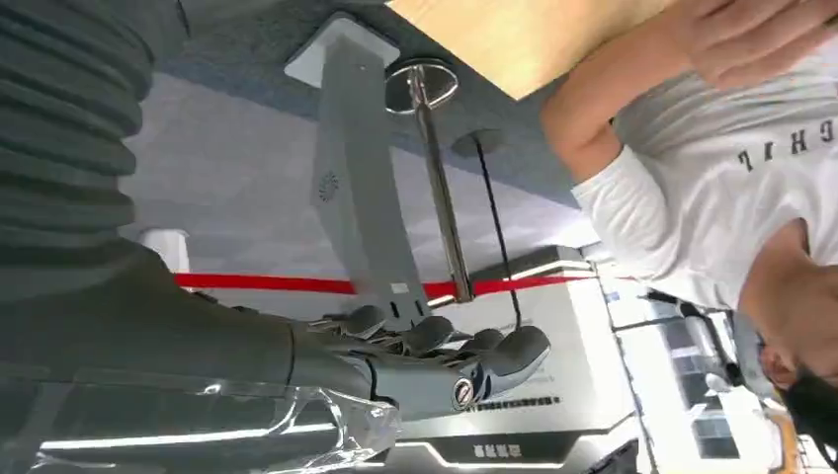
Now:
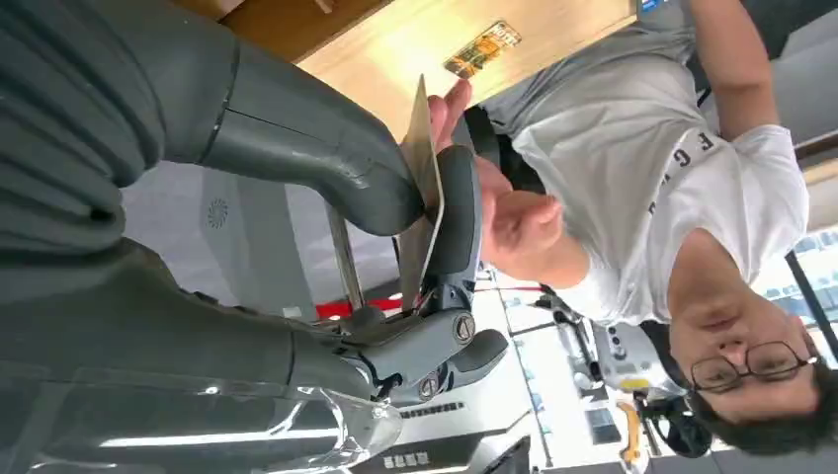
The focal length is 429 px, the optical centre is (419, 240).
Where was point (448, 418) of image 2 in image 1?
[544, 412]
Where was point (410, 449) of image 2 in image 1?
[501, 441]
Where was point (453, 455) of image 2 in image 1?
[545, 452]
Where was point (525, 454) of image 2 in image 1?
[632, 459]
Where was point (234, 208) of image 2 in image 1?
[344, 182]
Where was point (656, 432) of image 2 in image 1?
[820, 455]
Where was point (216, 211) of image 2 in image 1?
[327, 186]
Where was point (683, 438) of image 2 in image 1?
out of view
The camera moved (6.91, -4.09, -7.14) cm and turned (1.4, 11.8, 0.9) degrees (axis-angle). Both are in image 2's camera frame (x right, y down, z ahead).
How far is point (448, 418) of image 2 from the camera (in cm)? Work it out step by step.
Same point in image 1: (544, 412)
Lens distortion: small
With the camera's turn undone = (544, 412) rotated by (-1.4, -11.8, -0.9) degrees = (456, 416)
Parallax in x = 456 - 448 = 8 px, too small to triangulate
Depth by eye ≈ 509.1 cm
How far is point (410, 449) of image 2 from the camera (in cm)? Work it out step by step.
Same point in image 1: (501, 441)
Lens distortion: small
With the camera's turn undone = (501, 441) rotated by (-1.4, -11.8, -0.9) degrees = (415, 449)
Parallax in x = 415 - 410 = 5 px, too small to triangulate
Depth by eye ≈ 516.8 cm
